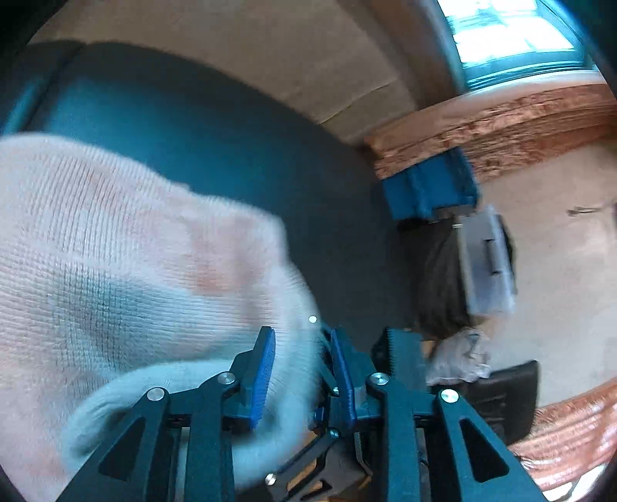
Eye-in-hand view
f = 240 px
The distance between the lens and the spot at pixel (372, 377) is eight centimetres.
In this image, the depth of the spot at pixel (247, 132) is roughly thirty-five centimetres.
Between the spot at pixel (150, 104) and the spot at pixel (201, 95), the one that comes first in depth is the spot at pixel (150, 104).
The spot at pixel (399, 134) appears at a camera distance of seventy-four centimetres.
Measured point to point, the spot at pixel (247, 132) and the spot at pixel (399, 134) are sixty-six centimetres apart.
The image puts the spot at pixel (302, 73) at a depth of fifty-one centimetres.
